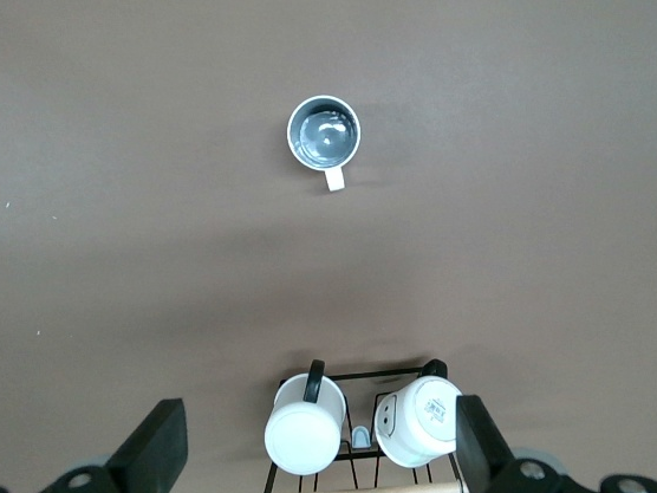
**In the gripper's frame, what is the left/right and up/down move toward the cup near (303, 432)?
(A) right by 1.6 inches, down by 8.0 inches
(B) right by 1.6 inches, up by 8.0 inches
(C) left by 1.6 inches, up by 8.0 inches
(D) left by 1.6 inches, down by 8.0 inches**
D

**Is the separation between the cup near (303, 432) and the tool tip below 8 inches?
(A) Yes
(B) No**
B

